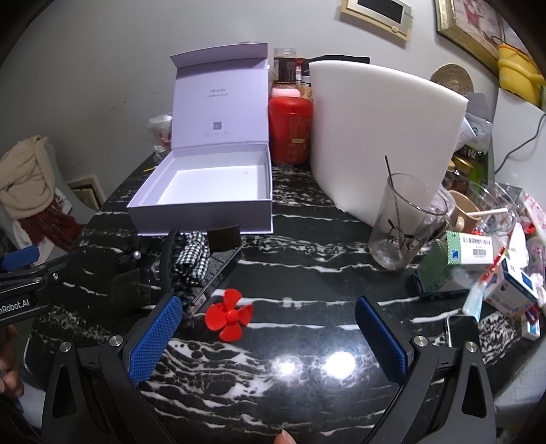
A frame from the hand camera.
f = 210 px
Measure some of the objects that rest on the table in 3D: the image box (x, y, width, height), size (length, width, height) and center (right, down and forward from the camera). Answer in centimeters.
1. red fan blade: [219, 323, 24, 19]; [2.2, 1.3, 1.5]; [-4.1, 11.1, 18.6] cm

